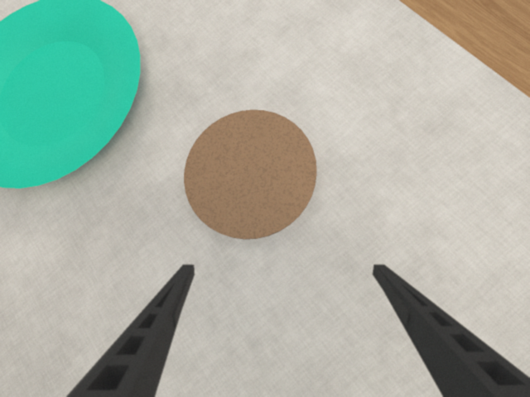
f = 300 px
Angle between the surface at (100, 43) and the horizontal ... 24 deg
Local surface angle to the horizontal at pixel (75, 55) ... 0 deg
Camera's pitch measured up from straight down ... 16 deg
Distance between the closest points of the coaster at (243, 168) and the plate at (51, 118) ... 2 inches
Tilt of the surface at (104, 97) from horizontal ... 24 deg
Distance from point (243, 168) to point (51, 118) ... 7 inches
